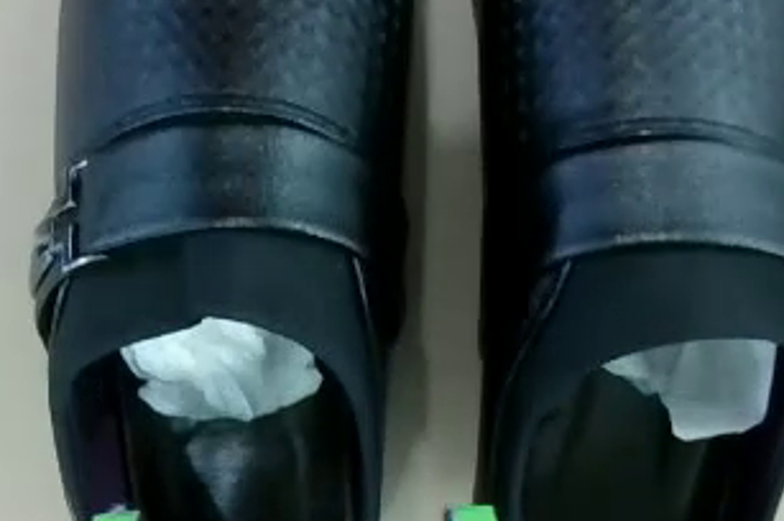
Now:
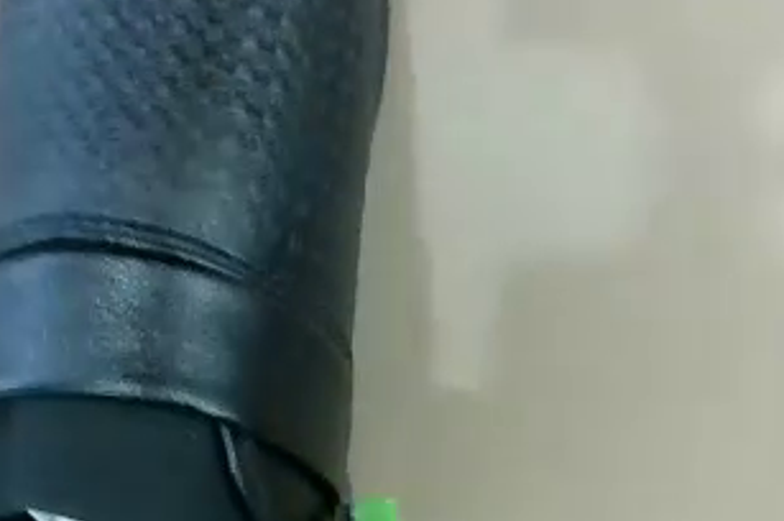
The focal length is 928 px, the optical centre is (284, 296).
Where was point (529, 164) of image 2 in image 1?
out of view
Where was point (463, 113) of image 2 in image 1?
out of view
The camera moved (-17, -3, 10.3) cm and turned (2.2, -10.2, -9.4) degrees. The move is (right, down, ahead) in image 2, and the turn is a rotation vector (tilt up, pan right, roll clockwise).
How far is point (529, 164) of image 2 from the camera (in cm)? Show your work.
In image 1: out of view, so can't triangulate
Depth ≈ 18.9 cm
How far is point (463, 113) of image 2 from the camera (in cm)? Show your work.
In image 1: out of view, so can't triangulate
Depth ≈ 19.1 cm
